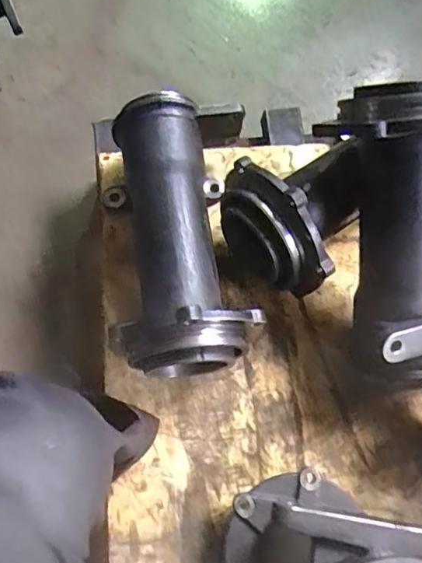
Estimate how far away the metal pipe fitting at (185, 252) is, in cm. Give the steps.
Opposite edges: (176, 91), (176, 377)
True size: about 31.6 cm
Size in the image = 377 - 91 = 286 px
Focal length: about 540 px
Distance = focal length * true size / size in the image = 540 * 31.6 / 286 = 59.7 cm
